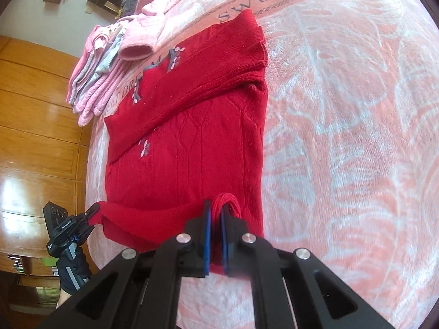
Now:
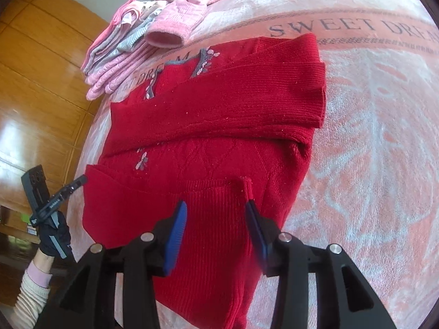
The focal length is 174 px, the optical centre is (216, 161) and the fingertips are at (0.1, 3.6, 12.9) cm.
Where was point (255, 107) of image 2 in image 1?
[218, 72]
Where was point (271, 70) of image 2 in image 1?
[224, 45]
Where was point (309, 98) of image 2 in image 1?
[254, 52]
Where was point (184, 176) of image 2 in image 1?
[181, 141]
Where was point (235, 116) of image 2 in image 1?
[206, 82]
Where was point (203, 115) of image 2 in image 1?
[184, 91]
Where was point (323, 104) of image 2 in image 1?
[264, 51]
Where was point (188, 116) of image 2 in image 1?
[173, 97]
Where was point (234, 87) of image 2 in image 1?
[201, 65]
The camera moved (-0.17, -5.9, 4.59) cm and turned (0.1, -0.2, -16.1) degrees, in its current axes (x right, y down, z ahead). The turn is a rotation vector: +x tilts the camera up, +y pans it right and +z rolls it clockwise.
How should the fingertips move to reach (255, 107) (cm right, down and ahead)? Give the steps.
Same point in image 1: (218, 72)
Lens distortion: too large to triangulate
Depth ≈ 16.3 cm
Right of the camera ≈ 3.8 cm
Down from the camera ≈ -5.4 cm
From the fingertips = (right, down, depth) - fingertips = (3.8, -5.4, 16.3) - (0.1, 3.6, 12.9) = (3.7, -9.0, 3.4) cm
Between the fingers? no
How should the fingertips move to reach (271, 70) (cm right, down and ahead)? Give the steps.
Same point in image 1: (224, 45)
Lens distortion: too large to triangulate
Depth ≈ 16.8 cm
Right of the camera ≈ 6.1 cm
Down from the camera ≈ -10.1 cm
From the fingertips = (right, down, depth) - fingertips = (6.1, -10.1, 16.8) - (0.1, 3.6, 12.9) = (6.0, -13.7, 3.9) cm
Between the fingers? no
